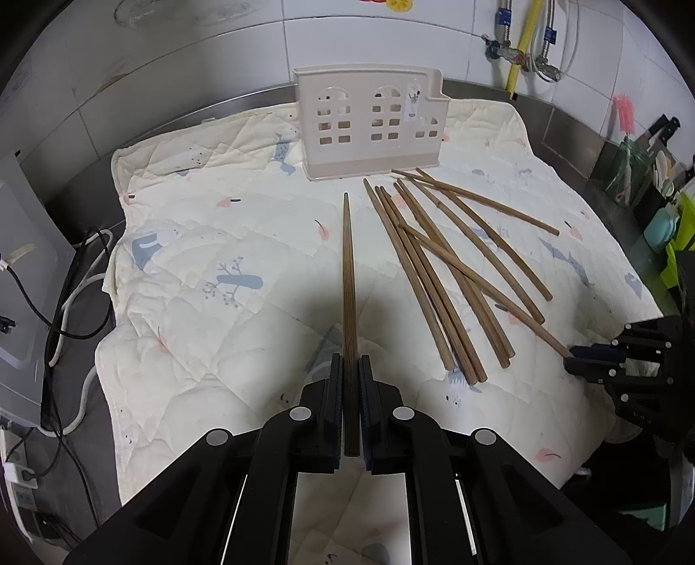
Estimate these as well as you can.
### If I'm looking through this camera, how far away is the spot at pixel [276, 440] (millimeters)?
67

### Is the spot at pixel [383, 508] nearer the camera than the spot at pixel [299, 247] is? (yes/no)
yes

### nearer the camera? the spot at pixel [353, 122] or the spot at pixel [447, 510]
spot at pixel [447, 510]

